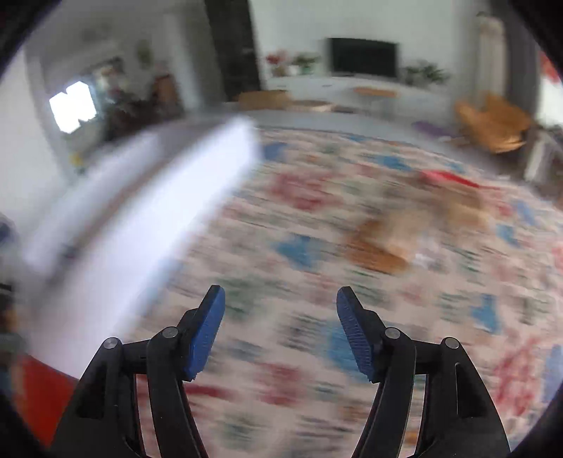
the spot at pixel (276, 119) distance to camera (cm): 221
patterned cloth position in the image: (303, 247)
